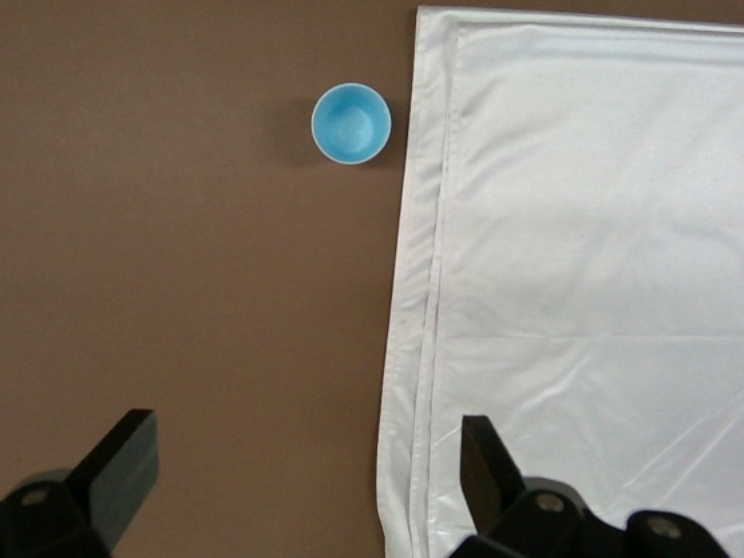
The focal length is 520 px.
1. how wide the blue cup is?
Approximately 81 mm
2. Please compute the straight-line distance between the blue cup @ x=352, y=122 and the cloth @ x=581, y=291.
Approximately 330 mm
